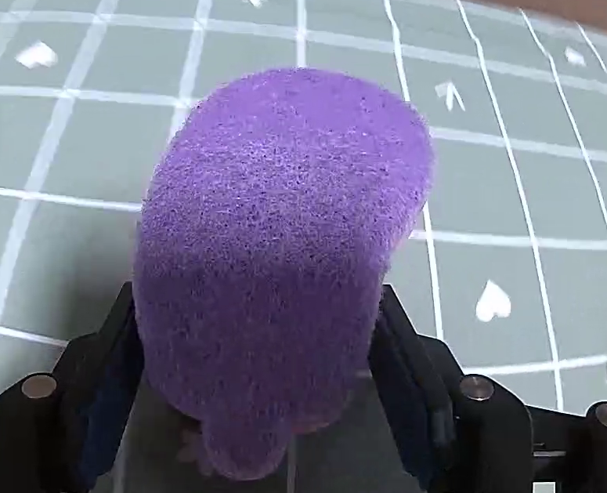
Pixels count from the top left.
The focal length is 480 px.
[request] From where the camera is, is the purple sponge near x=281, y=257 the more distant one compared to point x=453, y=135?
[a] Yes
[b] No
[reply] b
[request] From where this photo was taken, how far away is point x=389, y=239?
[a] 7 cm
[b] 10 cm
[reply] b
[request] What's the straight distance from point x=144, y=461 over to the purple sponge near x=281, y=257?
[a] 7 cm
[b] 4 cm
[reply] a
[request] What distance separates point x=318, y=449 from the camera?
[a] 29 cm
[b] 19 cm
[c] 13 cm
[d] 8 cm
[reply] c
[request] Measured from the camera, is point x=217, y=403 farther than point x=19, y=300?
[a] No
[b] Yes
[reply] a
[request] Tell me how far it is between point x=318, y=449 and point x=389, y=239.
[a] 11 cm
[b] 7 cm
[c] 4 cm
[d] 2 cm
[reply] b
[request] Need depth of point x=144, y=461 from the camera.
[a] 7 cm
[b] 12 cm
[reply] b
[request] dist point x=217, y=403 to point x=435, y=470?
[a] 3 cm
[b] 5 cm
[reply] b
